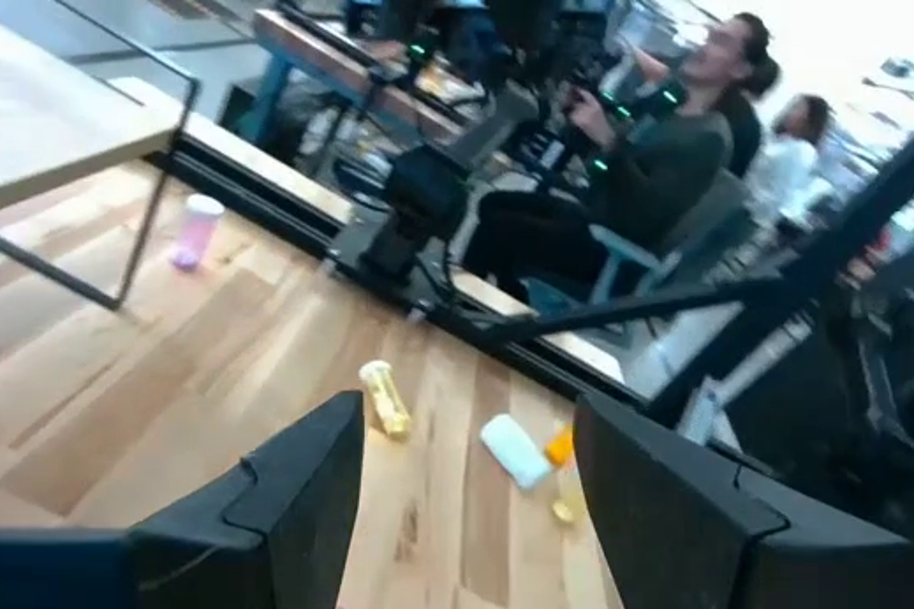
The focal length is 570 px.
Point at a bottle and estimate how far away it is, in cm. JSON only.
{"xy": [203, 208], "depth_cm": 46.7}
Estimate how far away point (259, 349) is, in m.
0.460
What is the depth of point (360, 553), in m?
0.359
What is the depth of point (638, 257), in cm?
184.0
